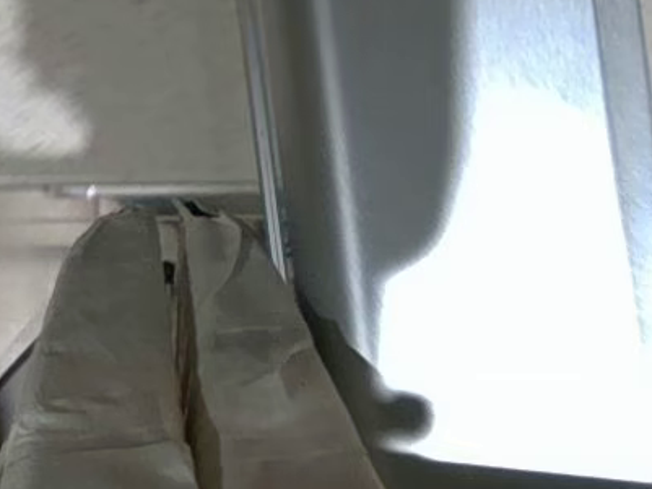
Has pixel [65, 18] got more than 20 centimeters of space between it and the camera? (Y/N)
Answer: Y.
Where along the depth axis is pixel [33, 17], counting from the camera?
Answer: 37.2 centimeters from the camera.
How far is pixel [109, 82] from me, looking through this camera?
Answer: It's roughly 37.2 centimeters from the lens.
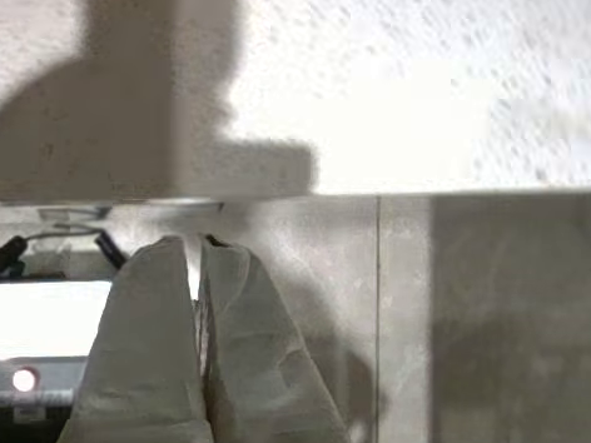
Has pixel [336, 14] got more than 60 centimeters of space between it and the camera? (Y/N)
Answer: N.
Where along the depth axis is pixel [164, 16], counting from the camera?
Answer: 36.9 centimeters from the camera.
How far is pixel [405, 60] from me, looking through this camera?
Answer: It's roughly 38.2 centimeters from the lens.
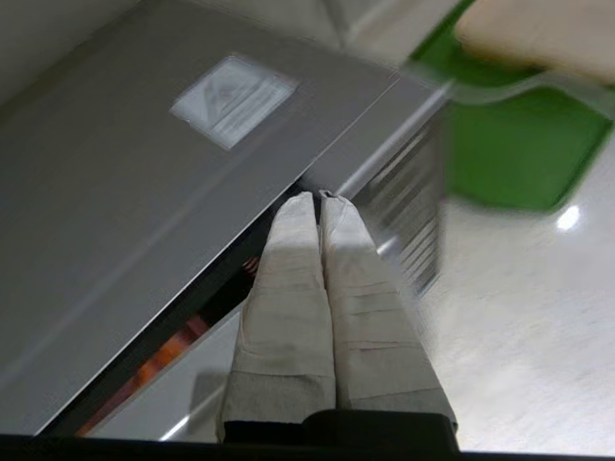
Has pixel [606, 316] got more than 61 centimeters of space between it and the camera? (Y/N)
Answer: N.
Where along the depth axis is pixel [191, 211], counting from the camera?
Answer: 24.3 centimeters from the camera.
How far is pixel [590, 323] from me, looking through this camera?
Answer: It's roughly 42.6 centimeters from the lens.
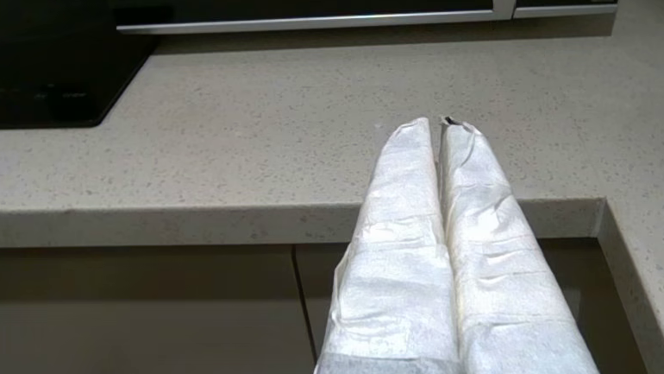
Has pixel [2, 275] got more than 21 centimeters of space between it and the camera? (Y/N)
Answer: Y.
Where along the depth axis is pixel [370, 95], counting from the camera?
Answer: 44.8 centimeters from the camera.
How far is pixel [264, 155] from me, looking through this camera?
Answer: It's roughly 40.9 centimeters from the lens.
